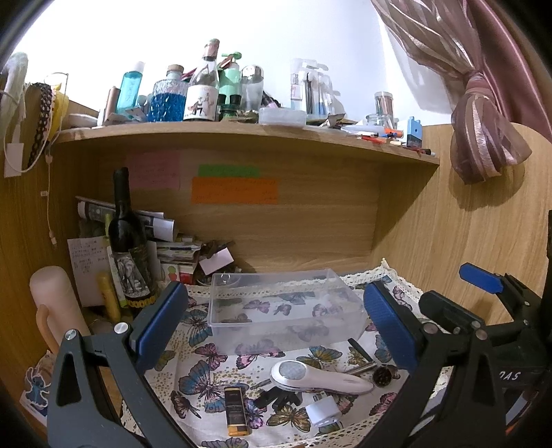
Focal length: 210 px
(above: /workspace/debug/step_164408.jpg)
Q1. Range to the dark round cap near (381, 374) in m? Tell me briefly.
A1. I'd say 0.237 m.

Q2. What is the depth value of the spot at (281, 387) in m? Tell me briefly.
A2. Depth: 0.209 m.

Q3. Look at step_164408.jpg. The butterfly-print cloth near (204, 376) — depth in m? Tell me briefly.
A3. Maybe 0.235 m.

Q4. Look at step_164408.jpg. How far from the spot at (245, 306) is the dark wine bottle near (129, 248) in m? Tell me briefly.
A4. ~0.261 m

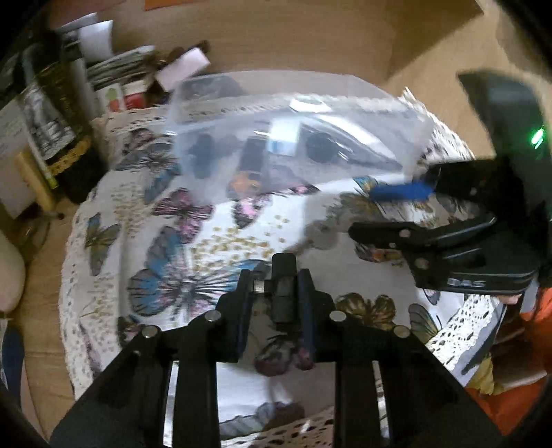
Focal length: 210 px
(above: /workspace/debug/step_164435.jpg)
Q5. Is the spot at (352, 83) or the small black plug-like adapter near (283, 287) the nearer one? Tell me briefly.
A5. The small black plug-like adapter near (283, 287) is nearer.

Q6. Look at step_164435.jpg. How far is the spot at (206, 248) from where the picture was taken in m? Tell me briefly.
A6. The spot at (206, 248) sits about 0.142 m away.

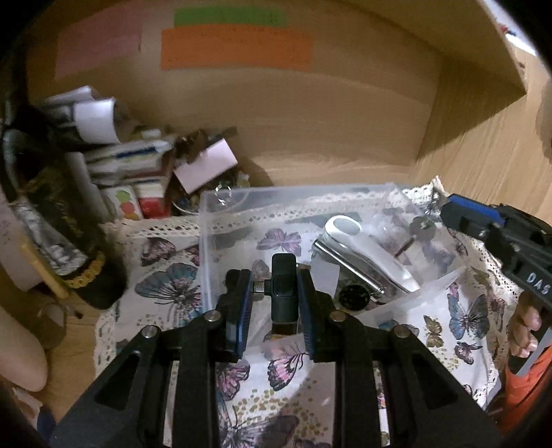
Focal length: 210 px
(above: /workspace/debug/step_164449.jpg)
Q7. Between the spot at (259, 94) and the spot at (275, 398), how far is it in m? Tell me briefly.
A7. I get 0.350 m.

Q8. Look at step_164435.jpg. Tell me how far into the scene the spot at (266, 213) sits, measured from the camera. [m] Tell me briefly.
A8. 0.166 m, roughly.

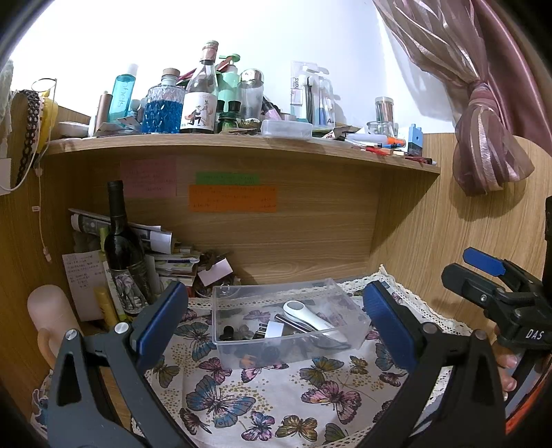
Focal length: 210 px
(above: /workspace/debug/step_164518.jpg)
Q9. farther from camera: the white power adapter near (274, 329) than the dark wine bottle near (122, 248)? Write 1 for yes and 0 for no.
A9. 1

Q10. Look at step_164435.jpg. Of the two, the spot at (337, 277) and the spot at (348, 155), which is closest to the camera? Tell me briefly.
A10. The spot at (337, 277) is closer to the camera.

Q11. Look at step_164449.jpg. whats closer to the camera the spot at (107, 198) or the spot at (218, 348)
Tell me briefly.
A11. The spot at (218, 348) is closest.

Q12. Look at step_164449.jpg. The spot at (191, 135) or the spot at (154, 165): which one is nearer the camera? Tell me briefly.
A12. The spot at (154, 165) is nearer the lens.

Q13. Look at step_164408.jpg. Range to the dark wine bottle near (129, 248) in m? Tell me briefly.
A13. It's about 0.281 m away.

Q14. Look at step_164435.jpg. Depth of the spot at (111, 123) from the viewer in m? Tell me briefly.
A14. Roughly 0.181 m from the viewpoint.

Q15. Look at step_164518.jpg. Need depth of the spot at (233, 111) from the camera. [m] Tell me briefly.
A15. 0.291 m, roughly.

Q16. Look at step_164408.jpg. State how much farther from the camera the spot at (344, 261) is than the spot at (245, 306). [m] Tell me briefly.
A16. 0.194 m.

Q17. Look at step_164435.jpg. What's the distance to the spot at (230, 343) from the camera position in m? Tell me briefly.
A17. Approximately 0.068 m.

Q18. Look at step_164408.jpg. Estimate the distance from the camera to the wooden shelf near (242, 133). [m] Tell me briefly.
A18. 0.265 m, roughly.

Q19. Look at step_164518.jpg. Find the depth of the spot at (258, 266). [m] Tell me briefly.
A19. I'd estimate 0.541 m.

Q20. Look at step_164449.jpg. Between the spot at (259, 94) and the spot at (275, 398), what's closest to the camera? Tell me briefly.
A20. The spot at (275, 398).

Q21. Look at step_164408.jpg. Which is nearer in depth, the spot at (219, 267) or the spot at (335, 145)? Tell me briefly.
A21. Closer: the spot at (335, 145)

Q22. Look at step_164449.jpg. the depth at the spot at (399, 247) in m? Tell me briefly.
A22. Depth: 0.277 m.

